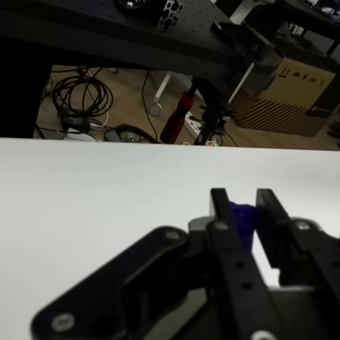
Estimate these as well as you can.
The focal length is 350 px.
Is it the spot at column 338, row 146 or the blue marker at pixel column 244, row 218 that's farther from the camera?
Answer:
The spot at column 338, row 146.
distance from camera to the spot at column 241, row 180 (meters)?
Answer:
0.415 meters.
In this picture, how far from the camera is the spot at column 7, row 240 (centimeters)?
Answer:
24.2 centimeters.
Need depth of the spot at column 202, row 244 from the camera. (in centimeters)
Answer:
12.4 centimeters.
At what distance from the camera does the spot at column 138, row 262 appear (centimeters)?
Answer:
10.5 centimeters.
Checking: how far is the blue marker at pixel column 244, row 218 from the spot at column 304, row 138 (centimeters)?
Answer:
255.9 centimeters.
